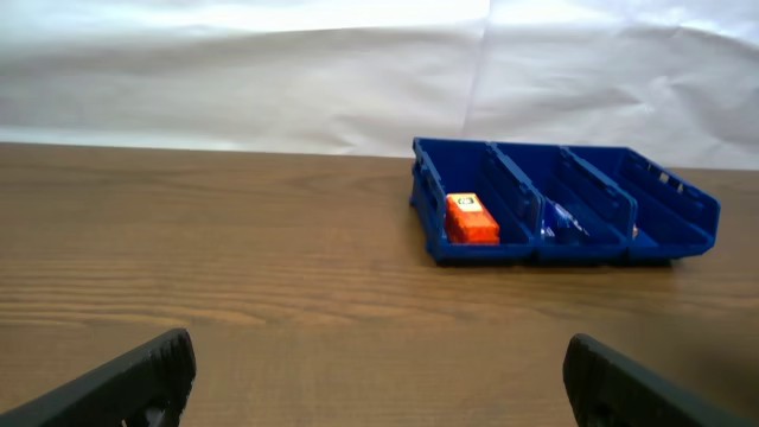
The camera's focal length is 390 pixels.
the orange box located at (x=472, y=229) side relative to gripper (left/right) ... right
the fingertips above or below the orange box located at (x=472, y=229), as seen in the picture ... below
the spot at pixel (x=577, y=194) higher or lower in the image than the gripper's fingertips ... higher
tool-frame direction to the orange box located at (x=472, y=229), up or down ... down
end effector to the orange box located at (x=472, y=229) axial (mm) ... 274
